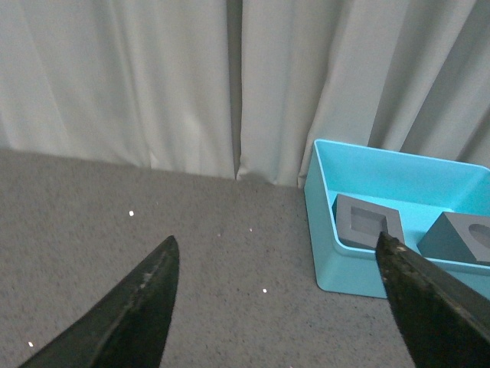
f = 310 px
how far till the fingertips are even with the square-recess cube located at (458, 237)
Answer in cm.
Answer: Looking down the gripper's axis, the fingertips are behind the square-recess cube located at (458, 237) by 25.2 cm.
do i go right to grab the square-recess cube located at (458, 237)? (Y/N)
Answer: Y
